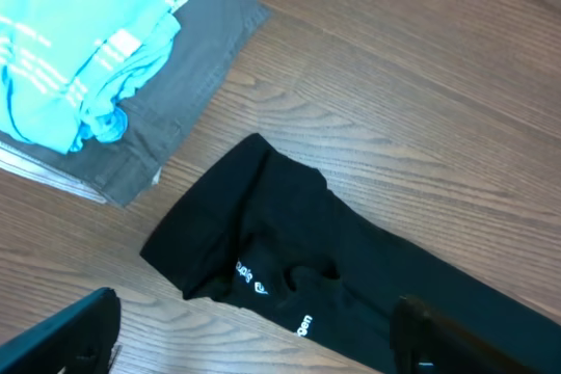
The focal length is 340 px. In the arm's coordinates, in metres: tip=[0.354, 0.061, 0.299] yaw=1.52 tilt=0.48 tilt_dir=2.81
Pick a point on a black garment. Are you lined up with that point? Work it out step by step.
Black garment: pixel (260, 216)
Spot straight below the gripper: (220, 216)
Gap right in the image: about 0.047 m
Gap up in the image: about 0.000 m
Image right, in the arm's axes = (cos(yaw), sin(yaw)) = (cos(1.52), sin(1.52)) = (0.051, 0.999)
Image up, in the arm's axes = (-sin(yaw), cos(yaw)) = (-0.999, 0.051)
Move = gap right * image right + gap up * image up = 0.047 * (0.051, 0.999) + 0.000 * (-0.999, 0.051) = (0.002, 0.047) m
Goal = tip + move = (0.354, 0.061) + (0.002, 0.047) = (0.356, 0.108) m
Distance to move = sqrt(0.002^2 + 0.047^2) = 0.047 m
Lined up (within 0.02 m)? 0.047 >= 0.02, so no
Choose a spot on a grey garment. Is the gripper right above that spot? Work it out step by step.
Grey garment: pixel (116, 166)
Spot straight below the gripper: (220, 216)
Gap right in the image: about -0.097 m
Gap up in the image: about 0.053 m
Image right, in the arm's axes = (cos(yaw), sin(yaw)) = (cos(1.52), sin(1.52)) = (0.051, 0.999)
Image up, in the arm's axes = (-sin(yaw), cos(yaw)) = (-0.999, 0.051)
Move = gap right * image right + gap up * image up = -0.097 * (0.051, 0.999) + 0.053 * (-0.999, 0.051) = (-0.058, -0.094) m
Goal = tip + move = (0.354, 0.061) + (-0.058, -0.094) = (0.296, -0.033) m
Distance to move = sqrt((-0.058)^2 + (-0.094)^2) = 0.110 m
Lined up (within 0.02 m)? 0.110 >= 0.02, so no
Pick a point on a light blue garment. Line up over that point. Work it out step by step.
Light blue garment: pixel (38, 60)
Spot straight below the gripper: (220, 216)
Gap right in the image: about -0.156 m
Gap up in the image: about 0.140 m
Image right, in the arm's axes = (cos(yaw), sin(yaw)) = (cos(1.52), sin(1.52)) = (0.051, 0.999)
Image up, in the arm's axes = (-sin(yaw), cos(yaw)) = (-0.999, 0.051)
Move = gap right * image right + gap up * image up = -0.156 * (0.051, 0.999) + 0.140 * (-0.999, 0.051) = (-0.148, -0.149) m
Goal = tip + move = (0.354, 0.061) + (-0.148, -0.149) = (0.206, -0.088) m
Distance to move = sqrt((-0.148)^2 + (-0.149)^2) = 0.210 m
Lined up already (within 0.02 m)? 0.210 >= 0.02, so no
